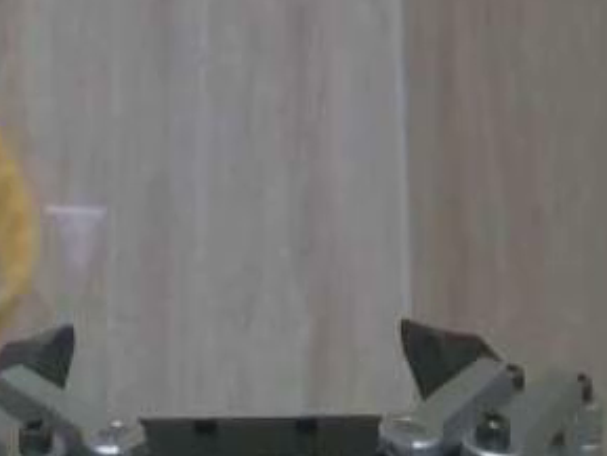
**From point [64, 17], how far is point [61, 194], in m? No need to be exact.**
0.09 meters

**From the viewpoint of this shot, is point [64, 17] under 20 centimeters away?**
No

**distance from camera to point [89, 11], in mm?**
430 millimeters

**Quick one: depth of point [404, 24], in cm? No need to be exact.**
52 centimeters

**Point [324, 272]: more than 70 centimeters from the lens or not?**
No

